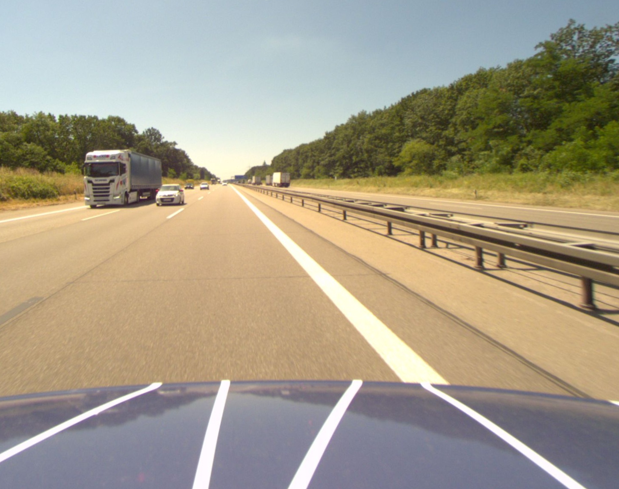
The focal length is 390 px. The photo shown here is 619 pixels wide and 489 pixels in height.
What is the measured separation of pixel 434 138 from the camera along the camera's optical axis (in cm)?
7656

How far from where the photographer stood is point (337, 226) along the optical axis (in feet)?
43.8

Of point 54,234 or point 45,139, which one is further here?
point 45,139

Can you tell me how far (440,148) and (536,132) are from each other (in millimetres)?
21707

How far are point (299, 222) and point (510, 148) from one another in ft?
148

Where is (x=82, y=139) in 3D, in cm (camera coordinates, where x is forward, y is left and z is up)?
(6456, 4326, 1945)

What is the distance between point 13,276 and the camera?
6346 mm

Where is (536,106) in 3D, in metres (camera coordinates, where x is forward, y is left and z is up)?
(51.63, -26.02, 16.95)

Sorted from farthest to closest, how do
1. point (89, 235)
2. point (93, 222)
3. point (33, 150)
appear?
1. point (33, 150)
2. point (93, 222)
3. point (89, 235)

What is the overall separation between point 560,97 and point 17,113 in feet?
278

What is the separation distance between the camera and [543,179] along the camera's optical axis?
1440 inches

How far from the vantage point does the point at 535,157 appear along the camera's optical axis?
45788mm

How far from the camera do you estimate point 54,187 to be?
102 ft

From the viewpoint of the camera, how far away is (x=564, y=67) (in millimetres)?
50450

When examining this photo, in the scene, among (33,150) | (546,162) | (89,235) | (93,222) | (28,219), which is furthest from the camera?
(33,150)

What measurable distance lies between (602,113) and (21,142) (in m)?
85.1

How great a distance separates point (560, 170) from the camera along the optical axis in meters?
40.9

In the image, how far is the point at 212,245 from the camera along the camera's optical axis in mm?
9639

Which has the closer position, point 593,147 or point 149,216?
point 149,216

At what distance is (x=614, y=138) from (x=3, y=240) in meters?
48.8

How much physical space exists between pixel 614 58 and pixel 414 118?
101 feet

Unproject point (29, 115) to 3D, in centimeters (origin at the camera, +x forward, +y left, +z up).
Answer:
(5725, 4932, 2218)

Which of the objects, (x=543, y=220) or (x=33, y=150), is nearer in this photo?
(x=543, y=220)
